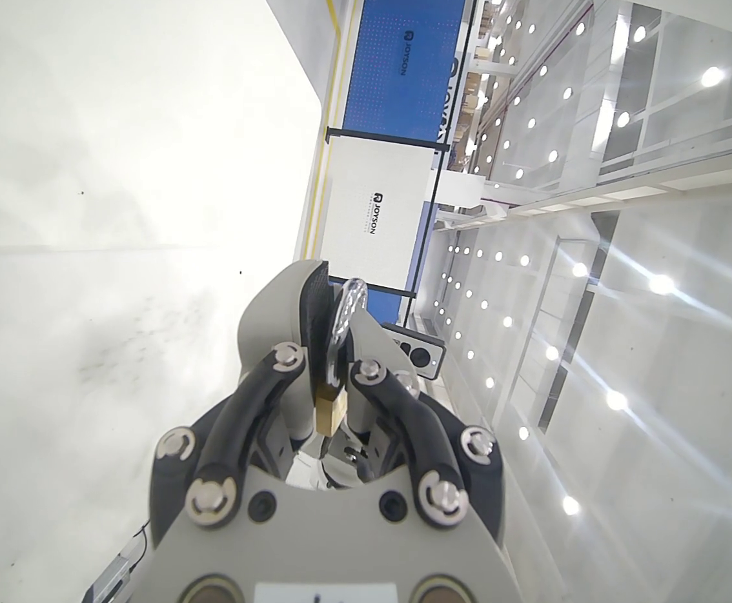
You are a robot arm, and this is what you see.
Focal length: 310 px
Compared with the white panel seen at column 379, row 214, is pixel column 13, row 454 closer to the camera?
Yes
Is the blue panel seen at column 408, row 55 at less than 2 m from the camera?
No
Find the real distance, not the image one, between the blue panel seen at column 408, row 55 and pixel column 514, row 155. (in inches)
Approximately 185 in
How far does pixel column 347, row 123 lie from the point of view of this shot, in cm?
Approximately 277 cm
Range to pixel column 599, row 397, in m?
Approximately 4.64 m
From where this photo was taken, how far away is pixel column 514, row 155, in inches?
Approximately 249 in
